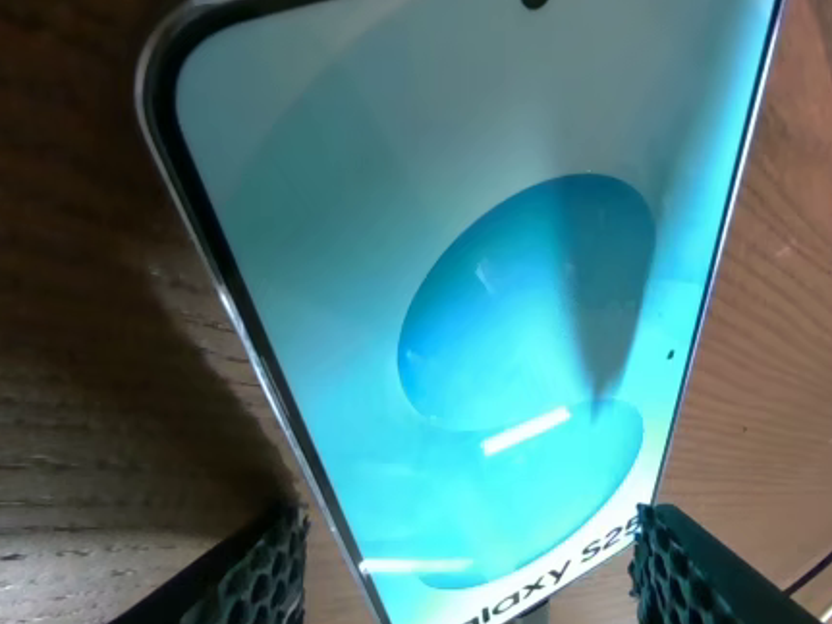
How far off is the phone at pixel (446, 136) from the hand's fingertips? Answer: 0.061 m
